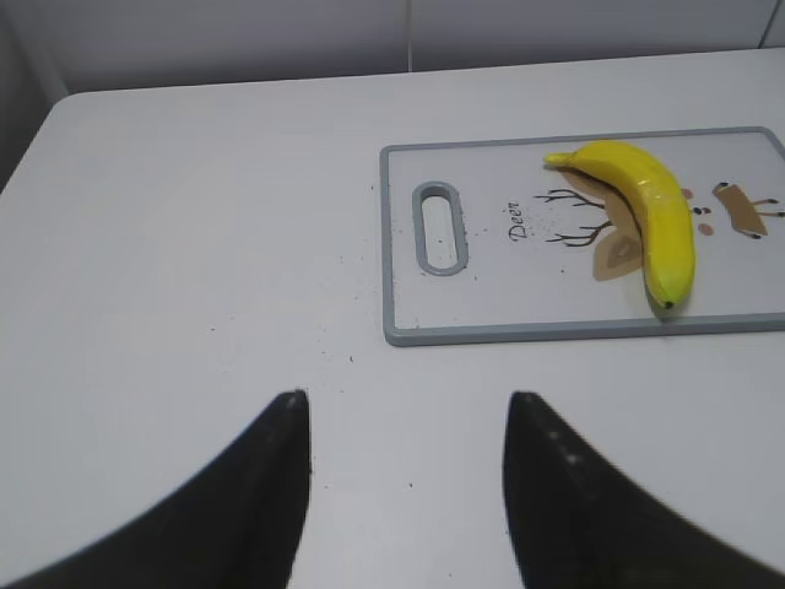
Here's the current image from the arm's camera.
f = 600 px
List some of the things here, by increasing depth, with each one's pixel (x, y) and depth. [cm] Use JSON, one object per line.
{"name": "yellow banana", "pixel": [662, 215], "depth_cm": 44.9}
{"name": "white cutting board", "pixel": [551, 255], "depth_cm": 46.8}

